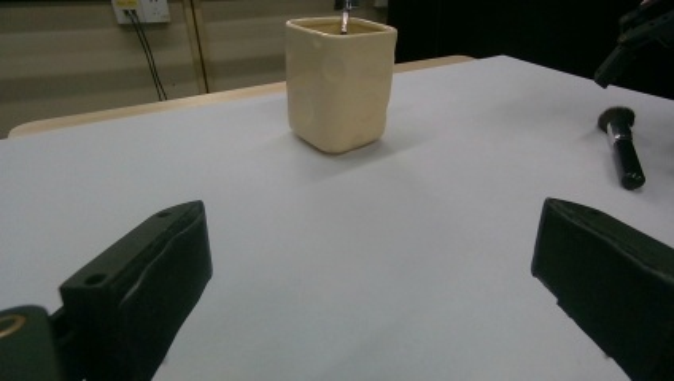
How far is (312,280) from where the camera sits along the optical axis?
20.8cm

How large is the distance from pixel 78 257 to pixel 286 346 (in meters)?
0.15

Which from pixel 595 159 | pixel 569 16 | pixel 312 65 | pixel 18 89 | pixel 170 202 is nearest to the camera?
pixel 170 202

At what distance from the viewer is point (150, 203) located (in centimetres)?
26.1

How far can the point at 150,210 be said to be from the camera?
25.5 cm

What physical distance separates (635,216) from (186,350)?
0.34 metres

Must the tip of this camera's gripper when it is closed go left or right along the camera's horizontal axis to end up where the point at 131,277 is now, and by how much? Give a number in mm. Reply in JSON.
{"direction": "left", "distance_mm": 46}

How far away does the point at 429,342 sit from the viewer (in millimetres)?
178

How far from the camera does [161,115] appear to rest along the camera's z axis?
39.3cm

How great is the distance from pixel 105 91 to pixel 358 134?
1.27 metres

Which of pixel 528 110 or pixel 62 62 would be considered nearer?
pixel 528 110

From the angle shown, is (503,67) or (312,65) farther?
(503,67)

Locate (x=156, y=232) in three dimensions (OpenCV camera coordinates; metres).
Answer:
(-0.038, 0.009, 0.071)

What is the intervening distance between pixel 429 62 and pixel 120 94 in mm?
1138

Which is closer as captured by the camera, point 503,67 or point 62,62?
point 503,67

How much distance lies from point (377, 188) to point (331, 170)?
47 millimetres

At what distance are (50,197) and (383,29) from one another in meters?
0.31

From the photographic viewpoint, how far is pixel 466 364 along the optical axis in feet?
0.55

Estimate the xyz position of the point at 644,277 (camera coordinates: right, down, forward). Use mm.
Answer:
(55, 16, 62)

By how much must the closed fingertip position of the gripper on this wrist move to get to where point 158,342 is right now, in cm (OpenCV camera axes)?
(-4.5, 2.2, -4.6)

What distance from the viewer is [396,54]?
1.47 metres

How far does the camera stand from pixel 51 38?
1075mm

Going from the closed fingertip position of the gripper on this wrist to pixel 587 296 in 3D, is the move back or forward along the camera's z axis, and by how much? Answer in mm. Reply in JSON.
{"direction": "back", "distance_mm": 39}

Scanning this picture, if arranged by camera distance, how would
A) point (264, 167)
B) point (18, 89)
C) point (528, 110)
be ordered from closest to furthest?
point (264, 167) < point (528, 110) < point (18, 89)

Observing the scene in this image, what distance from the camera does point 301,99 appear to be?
318mm

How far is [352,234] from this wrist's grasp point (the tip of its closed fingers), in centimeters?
13.1

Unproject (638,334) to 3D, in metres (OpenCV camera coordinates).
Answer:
(0.056, 0.027, 0.064)
